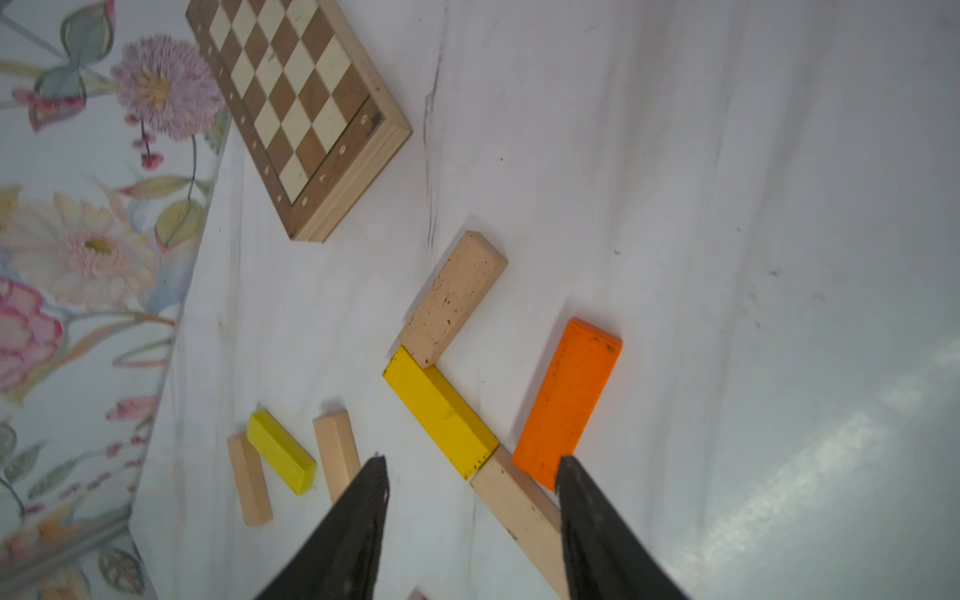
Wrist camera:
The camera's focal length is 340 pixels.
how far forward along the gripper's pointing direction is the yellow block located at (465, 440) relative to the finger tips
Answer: About 87 mm along the axis.
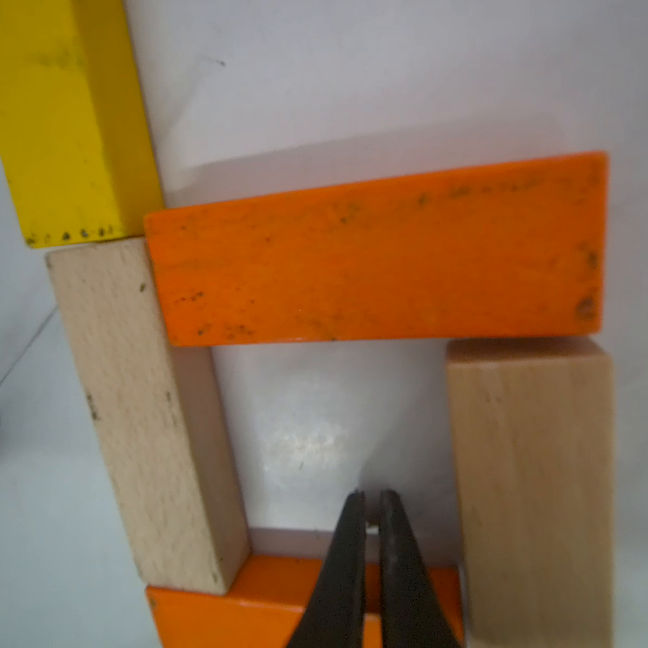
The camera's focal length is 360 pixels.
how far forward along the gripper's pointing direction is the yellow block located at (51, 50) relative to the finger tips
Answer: About 24 mm along the axis.
